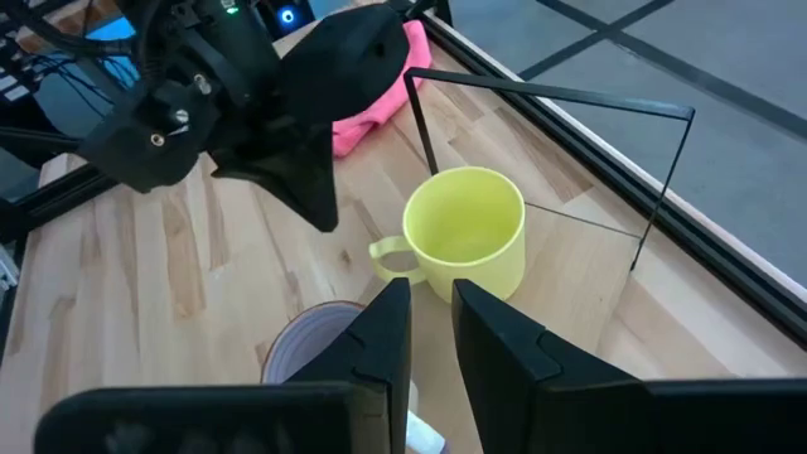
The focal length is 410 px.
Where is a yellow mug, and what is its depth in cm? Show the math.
Pixel: (463, 213)
Edge pixels: (447, 170), (447, 300)
Size in the image = 300 - 170 = 130 px
Physical size ~ 10.4 cm
Distance from the camera = focal length * physical size / size in the image = 410 * 10.4 / 130 = 32.8 cm
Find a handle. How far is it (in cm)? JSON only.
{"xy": [391, 245], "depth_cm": 31.0}
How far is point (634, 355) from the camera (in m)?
0.327
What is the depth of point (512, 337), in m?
0.073
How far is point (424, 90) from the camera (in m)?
0.604
